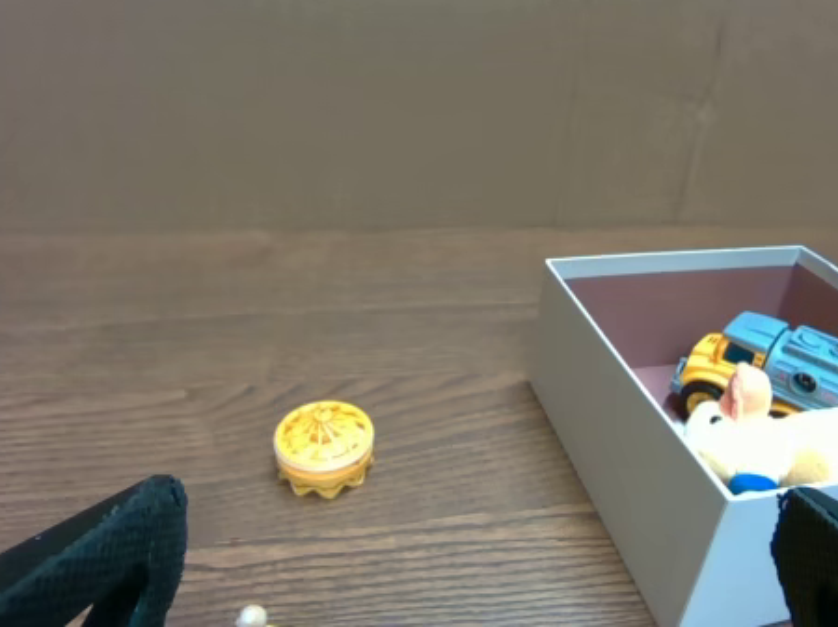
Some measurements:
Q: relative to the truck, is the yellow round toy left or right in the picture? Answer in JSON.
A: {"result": "left"}
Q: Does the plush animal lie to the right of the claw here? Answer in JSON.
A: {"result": true}
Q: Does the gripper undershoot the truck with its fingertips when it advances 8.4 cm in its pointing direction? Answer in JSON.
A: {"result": true}
